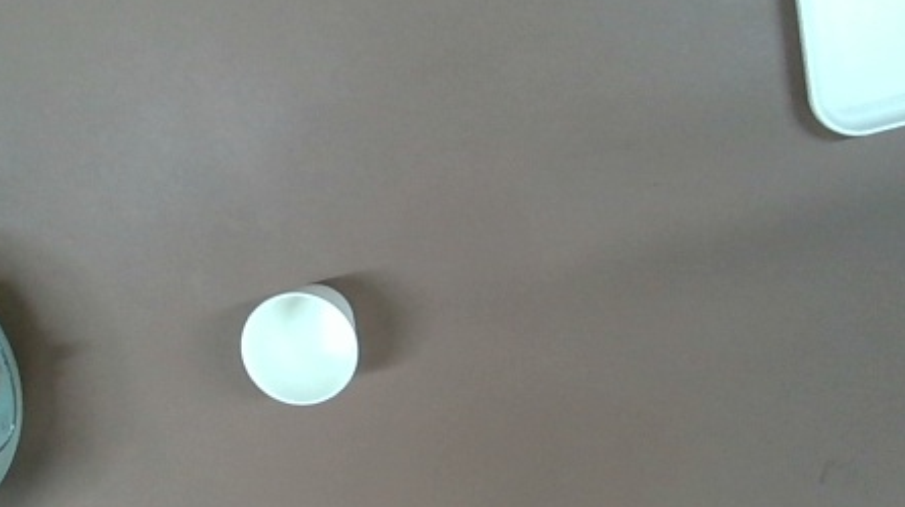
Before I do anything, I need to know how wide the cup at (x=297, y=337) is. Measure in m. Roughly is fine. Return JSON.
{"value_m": 0.07}
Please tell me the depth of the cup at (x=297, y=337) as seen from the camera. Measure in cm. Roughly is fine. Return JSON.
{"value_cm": 51}
